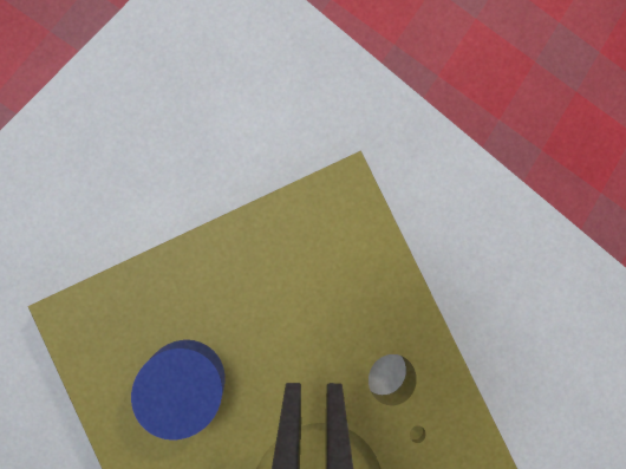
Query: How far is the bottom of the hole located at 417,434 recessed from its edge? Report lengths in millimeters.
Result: 3 mm
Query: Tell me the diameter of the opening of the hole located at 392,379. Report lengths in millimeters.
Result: 19 mm
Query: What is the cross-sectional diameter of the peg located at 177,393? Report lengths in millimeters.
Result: 29 mm
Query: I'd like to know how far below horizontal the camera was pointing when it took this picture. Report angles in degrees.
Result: 83 deg
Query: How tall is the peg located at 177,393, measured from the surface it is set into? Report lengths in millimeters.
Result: 14 mm
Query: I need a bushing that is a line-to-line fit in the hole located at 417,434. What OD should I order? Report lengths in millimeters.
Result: 6 mm
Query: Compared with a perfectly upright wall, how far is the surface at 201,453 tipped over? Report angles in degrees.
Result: 90 deg
